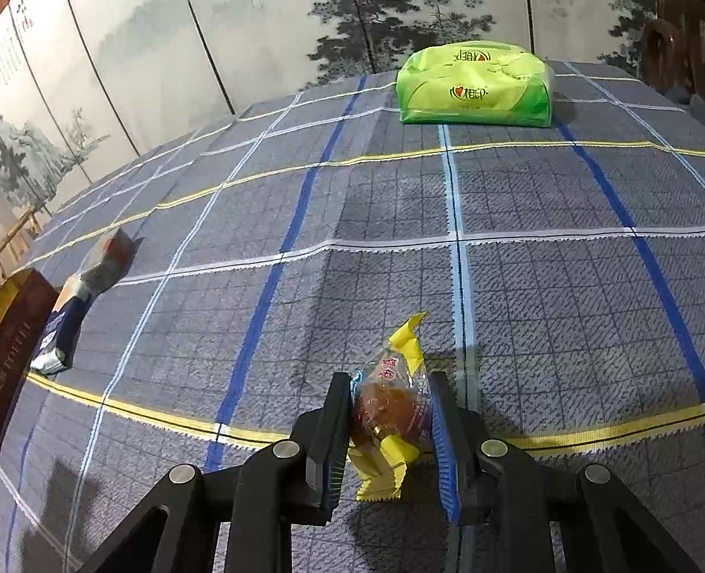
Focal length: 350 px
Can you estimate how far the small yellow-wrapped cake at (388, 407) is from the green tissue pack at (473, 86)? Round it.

Approximately 0.29 m.

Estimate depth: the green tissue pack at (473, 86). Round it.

Approximately 0.26 m.

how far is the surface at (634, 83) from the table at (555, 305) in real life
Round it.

Approximately 0.48 m.

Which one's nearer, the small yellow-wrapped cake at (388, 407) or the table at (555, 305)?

The small yellow-wrapped cake.

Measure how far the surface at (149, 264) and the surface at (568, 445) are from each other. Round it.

Approximately 0.34 m.

